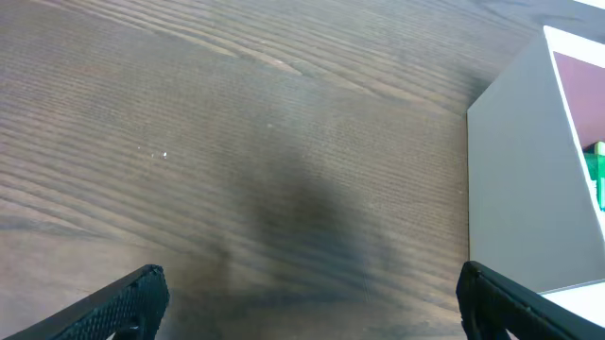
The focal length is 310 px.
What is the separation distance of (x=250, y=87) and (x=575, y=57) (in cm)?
25.3

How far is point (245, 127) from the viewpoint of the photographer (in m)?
0.238

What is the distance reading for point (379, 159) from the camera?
9.70 inches

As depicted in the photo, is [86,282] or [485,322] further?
[86,282]

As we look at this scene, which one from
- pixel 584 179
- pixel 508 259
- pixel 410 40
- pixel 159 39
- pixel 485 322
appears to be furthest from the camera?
pixel 410 40

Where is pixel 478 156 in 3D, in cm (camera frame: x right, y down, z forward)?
(14.2, -1.2, 24.8)

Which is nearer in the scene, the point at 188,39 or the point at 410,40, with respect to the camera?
the point at 188,39

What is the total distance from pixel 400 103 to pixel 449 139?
0.054 m

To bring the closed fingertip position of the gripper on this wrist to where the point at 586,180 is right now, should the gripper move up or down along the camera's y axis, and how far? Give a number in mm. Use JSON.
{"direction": "up", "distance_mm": 29}

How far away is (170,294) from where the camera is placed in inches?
6.68

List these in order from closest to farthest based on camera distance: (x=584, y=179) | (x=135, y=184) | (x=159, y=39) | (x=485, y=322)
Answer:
(x=485, y=322) < (x=584, y=179) < (x=135, y=184) < (x=159, y=39)

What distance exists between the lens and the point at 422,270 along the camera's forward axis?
20.4cm

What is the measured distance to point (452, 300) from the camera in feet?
0.647

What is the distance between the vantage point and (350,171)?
0.235 metres

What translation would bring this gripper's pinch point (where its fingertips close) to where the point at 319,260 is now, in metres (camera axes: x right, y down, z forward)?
(0.010, 0.023, 0.100)

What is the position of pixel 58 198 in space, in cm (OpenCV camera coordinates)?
(-15.0, 1.7, 18.5)

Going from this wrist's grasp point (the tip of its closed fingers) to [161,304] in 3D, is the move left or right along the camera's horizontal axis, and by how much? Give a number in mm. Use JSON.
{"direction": "left", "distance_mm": 43}

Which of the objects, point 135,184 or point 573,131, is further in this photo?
point 135,184

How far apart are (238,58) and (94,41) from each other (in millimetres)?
120

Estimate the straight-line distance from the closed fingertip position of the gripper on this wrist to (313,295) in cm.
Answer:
9.8

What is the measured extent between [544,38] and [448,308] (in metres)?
0.199

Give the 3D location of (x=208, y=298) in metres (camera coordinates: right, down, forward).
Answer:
(-0.054, 0.072, 0.172)

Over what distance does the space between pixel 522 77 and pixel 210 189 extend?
9.38 inches

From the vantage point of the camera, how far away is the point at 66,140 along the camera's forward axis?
0.675 ft

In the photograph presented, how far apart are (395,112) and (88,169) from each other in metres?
0.242

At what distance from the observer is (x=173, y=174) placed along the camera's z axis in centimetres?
20.7

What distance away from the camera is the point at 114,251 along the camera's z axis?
0.176m
